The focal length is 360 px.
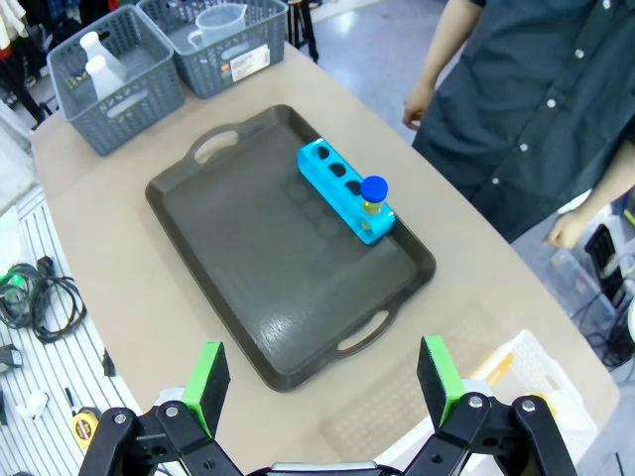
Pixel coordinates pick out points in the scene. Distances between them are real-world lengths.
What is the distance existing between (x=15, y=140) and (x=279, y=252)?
2145 mm

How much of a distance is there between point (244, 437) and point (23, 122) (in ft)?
7.491

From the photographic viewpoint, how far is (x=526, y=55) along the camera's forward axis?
463 mm

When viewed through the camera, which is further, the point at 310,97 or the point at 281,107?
the point at 310,97

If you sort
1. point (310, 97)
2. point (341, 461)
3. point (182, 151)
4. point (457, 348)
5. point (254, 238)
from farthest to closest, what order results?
point (310, 97) > point (182, 151) > point (254, 238) > point (457, 348) > point (341, 461)

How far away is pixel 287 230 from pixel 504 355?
34.8cm

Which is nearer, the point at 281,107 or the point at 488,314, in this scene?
the point at 488,314

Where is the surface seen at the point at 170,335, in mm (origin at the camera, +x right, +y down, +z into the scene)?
(-212, 130, 476)

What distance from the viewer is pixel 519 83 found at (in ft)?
1.662

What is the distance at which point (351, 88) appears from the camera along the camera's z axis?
1.867 m

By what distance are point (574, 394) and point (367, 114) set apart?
56.7 cm

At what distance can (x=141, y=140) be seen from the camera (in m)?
0.603

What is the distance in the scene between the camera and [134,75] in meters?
0.664

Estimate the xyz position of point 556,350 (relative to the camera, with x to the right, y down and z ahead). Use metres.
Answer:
(0.374, 0.166, 0.464)

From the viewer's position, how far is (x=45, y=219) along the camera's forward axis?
687 mm

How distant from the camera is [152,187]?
0.536 meters

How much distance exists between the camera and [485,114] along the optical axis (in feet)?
1.954

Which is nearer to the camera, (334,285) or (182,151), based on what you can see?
(334,285)

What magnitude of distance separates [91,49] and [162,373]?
632 mm

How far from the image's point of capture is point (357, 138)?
60.2cm

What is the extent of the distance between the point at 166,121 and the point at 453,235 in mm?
555

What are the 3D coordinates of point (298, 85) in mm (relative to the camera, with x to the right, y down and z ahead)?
(-39, -308, 651)

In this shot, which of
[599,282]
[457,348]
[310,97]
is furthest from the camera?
[599,282]
